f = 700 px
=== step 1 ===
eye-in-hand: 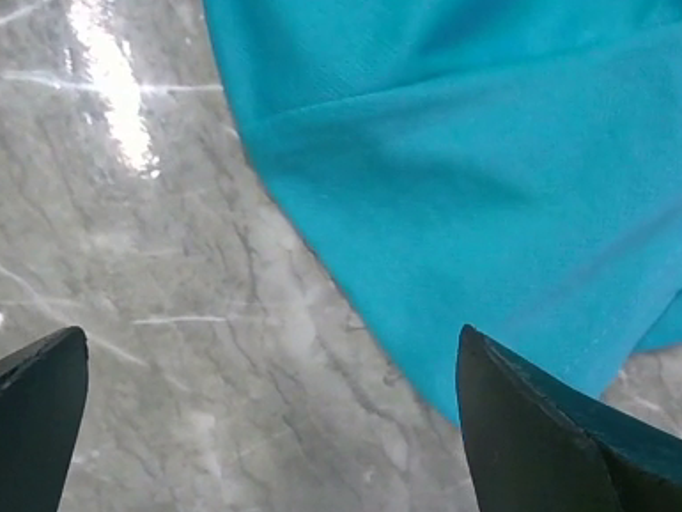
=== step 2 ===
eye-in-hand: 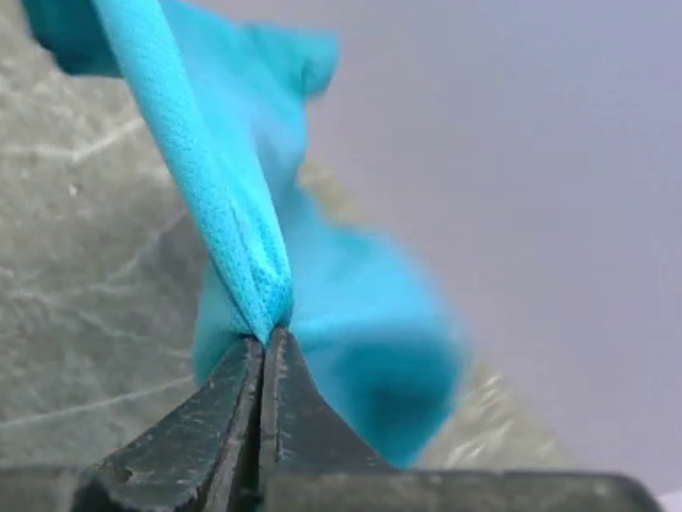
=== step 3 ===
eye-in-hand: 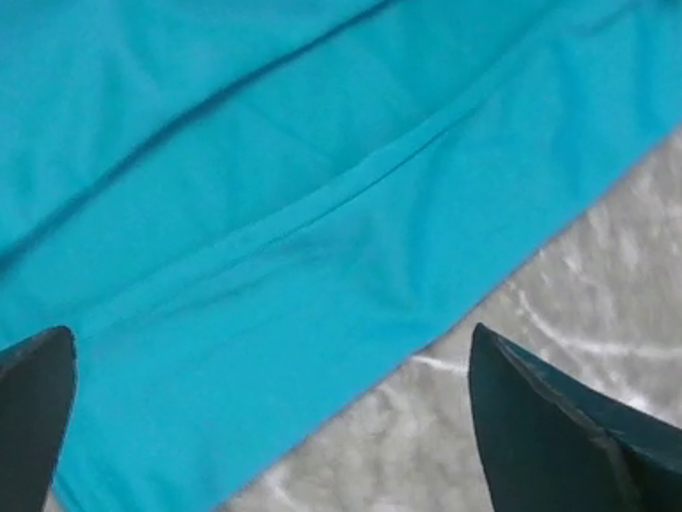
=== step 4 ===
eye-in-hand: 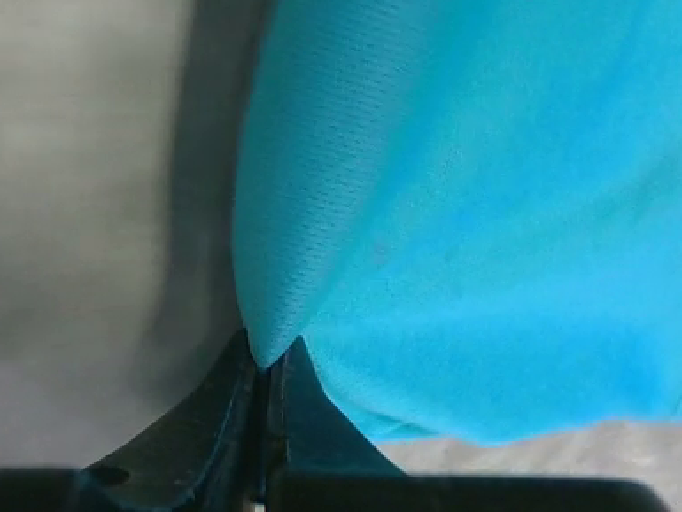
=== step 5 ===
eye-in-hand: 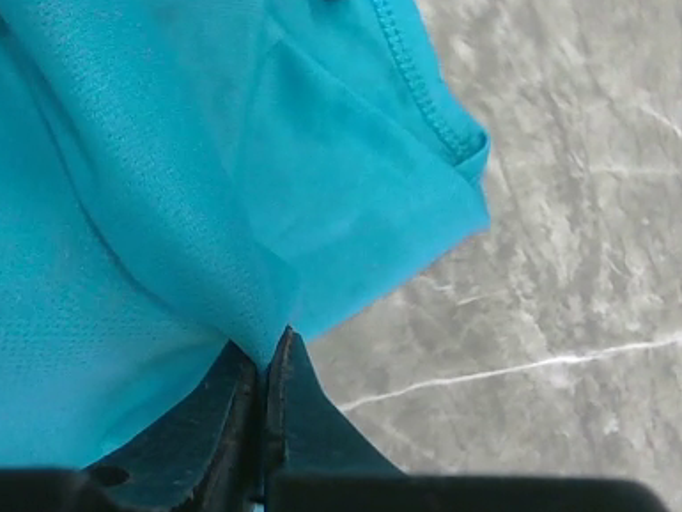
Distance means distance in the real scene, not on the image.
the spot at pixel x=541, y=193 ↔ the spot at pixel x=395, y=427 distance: 4.1 inches
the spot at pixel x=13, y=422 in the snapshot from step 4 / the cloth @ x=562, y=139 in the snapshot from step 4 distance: 5.5 inches
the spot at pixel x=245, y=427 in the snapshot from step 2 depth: 3.7 inches
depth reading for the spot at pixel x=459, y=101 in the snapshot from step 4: 5.9 inches
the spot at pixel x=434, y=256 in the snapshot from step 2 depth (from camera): 32.4 inches
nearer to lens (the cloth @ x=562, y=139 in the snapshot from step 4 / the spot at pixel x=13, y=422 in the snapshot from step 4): the spot at pixel x=13, y=422 in the snapshot from step 4
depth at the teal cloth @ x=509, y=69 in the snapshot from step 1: 7.9 inches
